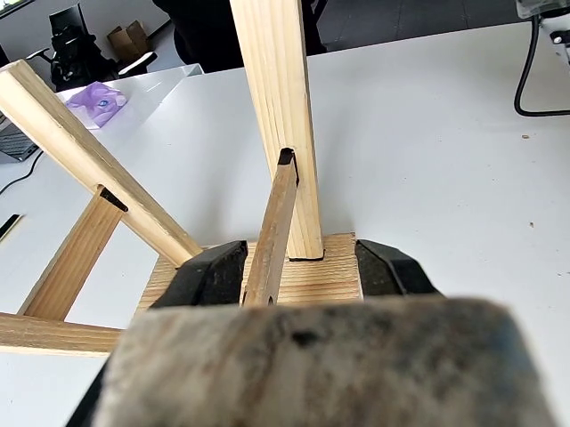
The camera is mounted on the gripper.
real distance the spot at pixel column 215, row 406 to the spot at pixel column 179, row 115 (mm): 598
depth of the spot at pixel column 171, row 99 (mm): 586
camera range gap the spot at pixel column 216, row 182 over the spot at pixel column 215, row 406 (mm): 351
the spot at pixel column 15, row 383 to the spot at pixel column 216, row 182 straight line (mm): 316
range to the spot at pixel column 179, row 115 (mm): 537
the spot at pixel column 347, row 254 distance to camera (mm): 232
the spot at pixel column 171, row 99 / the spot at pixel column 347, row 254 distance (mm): 562
